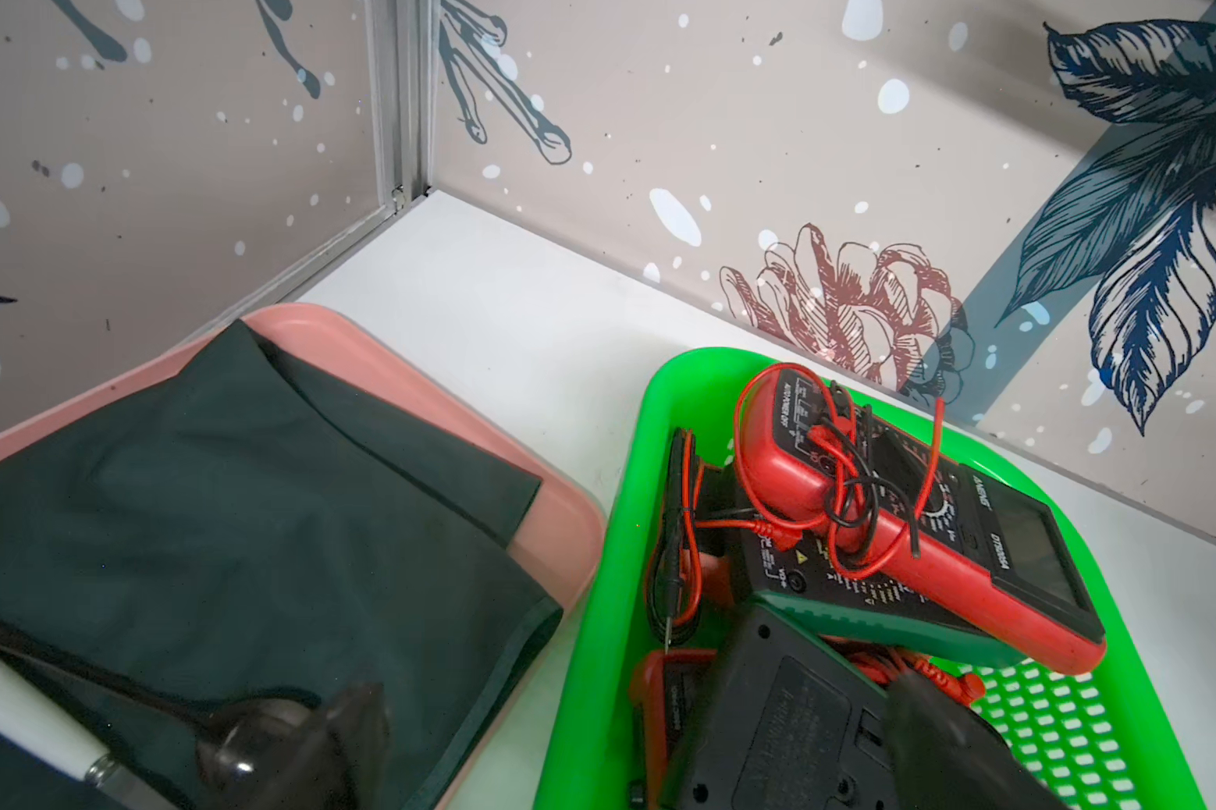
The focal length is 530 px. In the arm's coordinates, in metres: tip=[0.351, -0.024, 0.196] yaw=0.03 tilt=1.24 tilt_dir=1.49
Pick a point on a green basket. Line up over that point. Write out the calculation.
Green basket: pixel (1086, 730)
Where the gripper would land: (548, 792)
Gap right in the image ≈ 0.261 m
Gap up in the image ≈ 0.037 m
Image right, in the arm's axes = (cos(yaw), sin(yaw)) = (cos(0.03), sin(0.03)) = (1.000, 0.030)
Image up, in the arm's axes = (-sin(yaw), cos(yaw)) = (-0.030, 1.000)
Move = gap right × image right + gap up × image up = 0.261 × (1.000, 0.030) + 0.037 × (-0.030, 1.000) = (0.260, 0.045) m
New position = tip + move = (0.351, -0.024) + (0.260, 0.045) = (0.611, 0.021) m
Length of the move = √(0.260² + 0.045²) = 0.264 m
Lined up before moving (within 0.02 m)? 0.264 ≥ 0.02, so no
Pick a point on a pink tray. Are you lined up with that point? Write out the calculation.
Pink tray: pixel (560, 538)
Where the gripper would land: (548, 792)
Gap right in the image ≈ 0.009 m
Gap up in the image ≈ 0.131 m
Image right, in the arm's axes = (cos(yaw), sin(yaw)) = (cos(0.03), sin(0.03)) = (1.000, 0.030)
Image up, in the arm's axes = (-sin(yaw), cos(yaw)) = (-0.030, 1.000)
Move = gap right × image right + gap up × image up = 0.009 × (1.000, 0.030) + 0.131 × (-0.030, 1.000) = (0.005, 0.131) m
New position = tip + move = (0.351, -0.024) + (0.005, 0.131) = (0.356, 0.107) m
Length of the move = √(0.005² + 0.131²) = 0.131 m
Lined up (within 0.02 m)? 0.131 ≥ 0.02, so no
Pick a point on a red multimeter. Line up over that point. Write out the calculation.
Red multimeter: pixel (997, 570)
Where the gripper would land: (548, 792)
Gap right in the image ≈ 0.193 m
Gap up in the image ≈ 0.083 m
Image right, in the arm's axes = (cos(yaw), sin(yaw)) = (cos(0.03), sin(0.03)) = (1.000, 0.030)
Image up, in the arm's axes = (-sin(yaw), cos(yaw)) = (-0.030, 1.000)
Move = gap right × image right + gap up × image up = 0.193 × (1.000, 0.030) + 0.083 × (-0.030, 1.000) = (0.191, 0.089) m
New position = tip + move = (0.351, -0.024) + (0.191, 0.089) = (0.542, 0.065) m
Length of the move = √(0.191² + 0.089²) = 0.211 m
Lined up before moving (within 0.02 m)? 0.211 ≥ 0.02, so no
